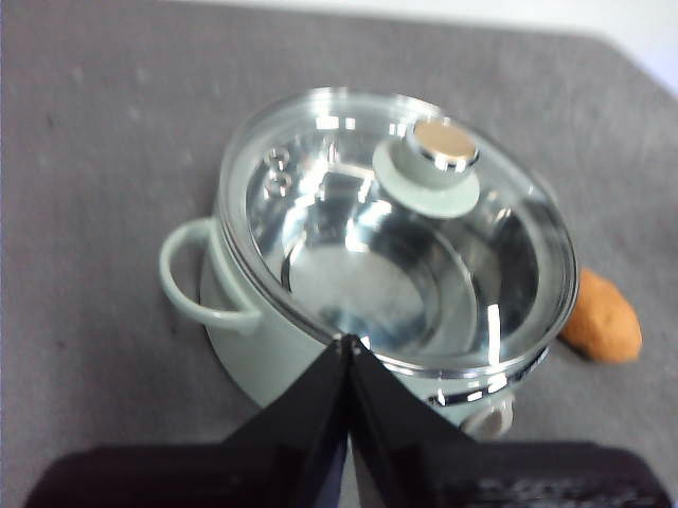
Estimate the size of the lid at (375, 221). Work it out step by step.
Real span ≈ 23.4 cm
Opposite edges: (236, 134), (555, 334)
Span in the image = √((555 − 236)² + (334 − 134)²) = 377 px
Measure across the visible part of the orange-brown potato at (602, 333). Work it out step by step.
Real span ≈ 7.2 cm
Opposite edges: (594, 359), (618, 289)
Span in the image = √((618 − 594)² + (359 − 289)²) = 74 px
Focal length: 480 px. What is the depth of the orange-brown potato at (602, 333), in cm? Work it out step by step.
Depth = focal length × real span ÷ span in the image = 480 × 7.2 ÷ 74 = 46.7 cm
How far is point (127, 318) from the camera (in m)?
0.367
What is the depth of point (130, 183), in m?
0.446
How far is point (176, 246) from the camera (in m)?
0.271
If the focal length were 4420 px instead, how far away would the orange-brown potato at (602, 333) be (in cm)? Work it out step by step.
Depth = focal length × real span ÷ span in the image = 4420 × 7.2 ÷ 74 = 430.1 cm
